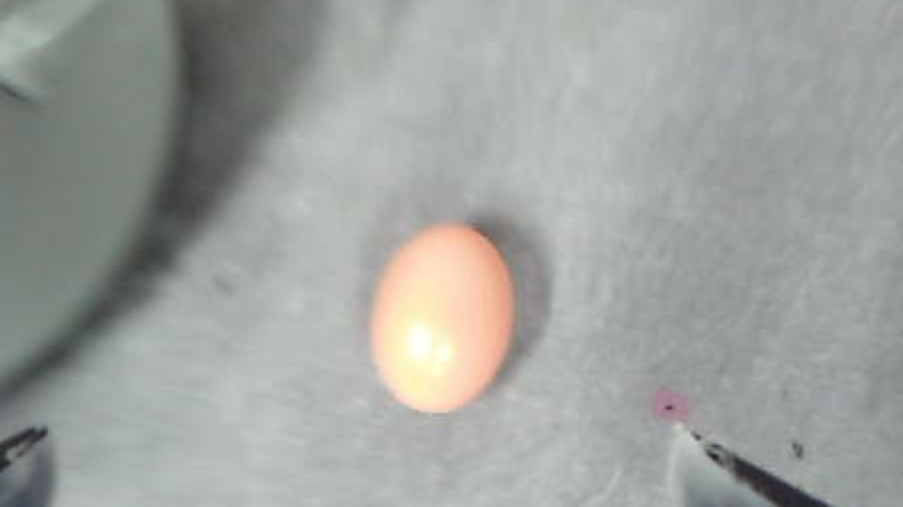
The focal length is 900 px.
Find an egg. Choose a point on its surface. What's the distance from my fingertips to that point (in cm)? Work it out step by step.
Where the fingertips would meet: at (382, 451), depth ≈ 13.4 cm
Egg: at (444, 290), depth ≈ 26.9 cm
Forward = object depth - fingertip depth = 26.9 - 13.4 = 13.5 cm
Right of the fingertips ≈ 1.8 cm
Down from the fingertips ≈ -2.2 cm
Straight-line distance = sqrt(forward^2 + right^2 + down^2) = sqrt(13.5^2 + 1.8^2 + (-2.2)^2) = 13.8 cm
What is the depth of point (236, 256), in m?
0.331
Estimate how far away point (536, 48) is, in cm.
32.3
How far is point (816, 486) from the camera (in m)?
0.261
